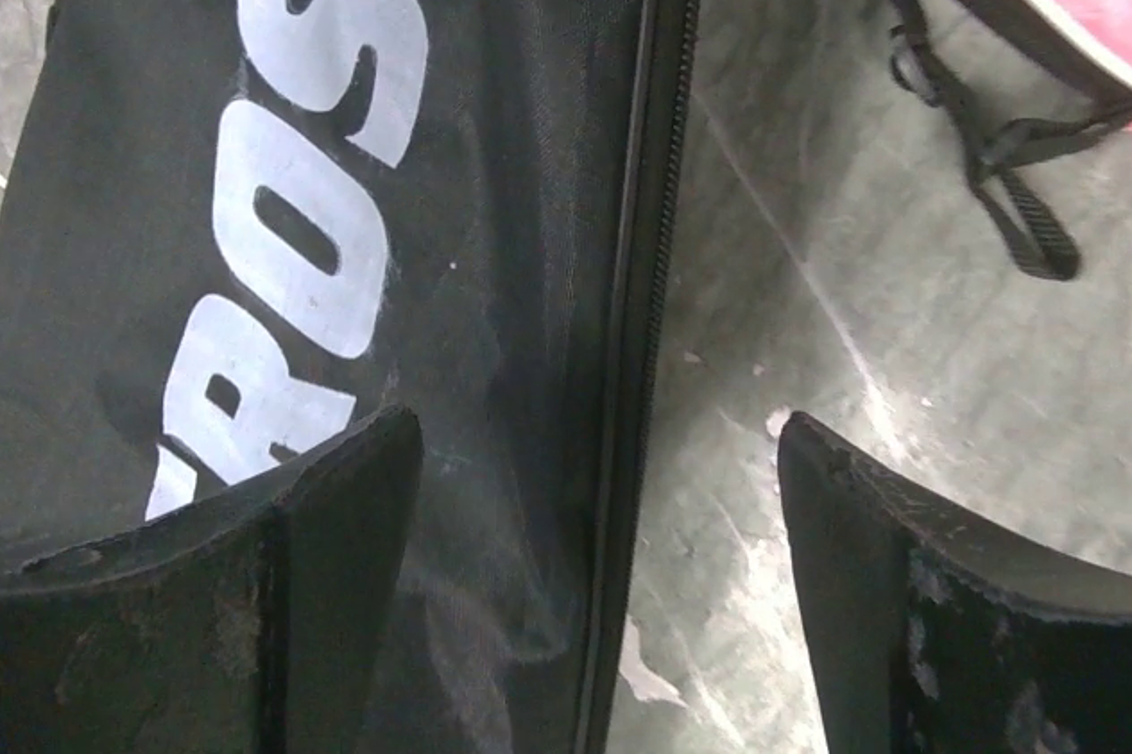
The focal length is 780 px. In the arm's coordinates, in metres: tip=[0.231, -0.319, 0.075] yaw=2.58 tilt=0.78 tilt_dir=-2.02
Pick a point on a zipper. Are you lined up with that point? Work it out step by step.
Zipper: pixel (627, 391)
Going straight down, the gripper lands at: (603, 410)
Error right in the image ≈ 0.005 m
Error up in the image ≈ 0.004 m
Image right, in the arm's axes = (cos(yaw), sin(yaw)) = (cos(2.58), sin(2.58)) = (-0.846, 0.533)
Image up, in the arm's axes = (-sin(yaw), cos(yaw)) = (-0.533, -0.846)
Move = error right × image right + error up × image up = 0.005 × (-0.846, 0.533) + 0.004 × (-0.533, -0.846) = (-0.006, -0.001) m
New position = tip + move = (0.231, -0.319) + (-0.006, -0.001) = (0.225, -0.320) m
Distance to move = √((-0.006)² + (-0.001)²) = 0.006 m
Lined up (within 0.02 m)? 0.006 < 0.02, so yes
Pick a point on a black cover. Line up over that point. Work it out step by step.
Black cover: pixel (337, 221)
Going straight down, the gripper lands at: (603, 410)
Error right in the image ≈ -0.062 m
Error up in the image ≈ 0.038 m
Image right, in the arm's axes = (cos(yaw), sin(yaw)) = (cos(2.58), sin(2.58)) = (-0.846, 0.533)
Image up, in the arm's axes = (-sin(yaw), cos(yaw)) = (-0.533, -0.846)
Move = error right × image right + error up × image up = -0.062 × (-0.846, 0.533) + 0.038 × (-0.533, -0.846) = (0.032, -0.065) m
New position = tip + move = (0.231, -0.319) + (0.032, -0.065) = (0.263, -0.384) m
Distance to move = √(0.032² + (-0.065)²) = 0.072 m
Lined up to begin with (within 0.02 m)? 0.072 ≥ 0.02, so no
